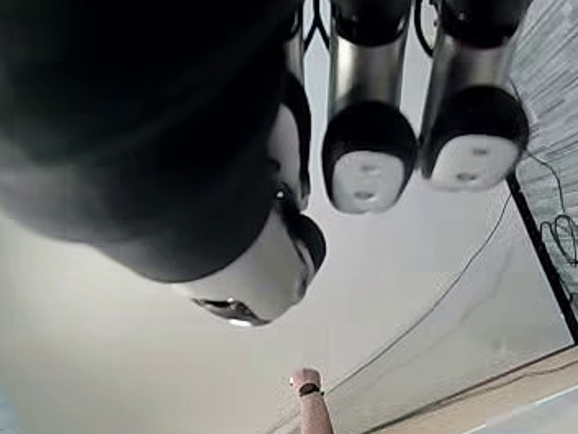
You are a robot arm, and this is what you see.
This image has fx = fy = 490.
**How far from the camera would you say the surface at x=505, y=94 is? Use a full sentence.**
The range from the camera to the surface at x=505, y=94 is 10.3 cm.

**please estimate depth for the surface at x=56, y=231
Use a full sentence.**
In camera coordinates, the surface at x=56, y=231 has a depth of 7.4 cm.

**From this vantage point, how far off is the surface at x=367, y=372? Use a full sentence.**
The range from the camera to the surface at x=367, y=372 is 185.1 cm.

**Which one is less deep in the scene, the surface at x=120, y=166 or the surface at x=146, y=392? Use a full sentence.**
For the surface at x=120, y=166 versus the surface at x=146, y=392, closer to the camera is the surface at x=120, y=166.

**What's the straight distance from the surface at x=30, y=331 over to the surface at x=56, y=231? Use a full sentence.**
The surface at x=30, y=331 and the surface at x=56, y=231 are 235.7 cm apart.

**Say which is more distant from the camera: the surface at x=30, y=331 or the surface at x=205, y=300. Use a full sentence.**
Ranking the surface at x=30, y=331 and the surface at x=205, y=300 by depth, the farther comes out as the surface at x=30, y=331.

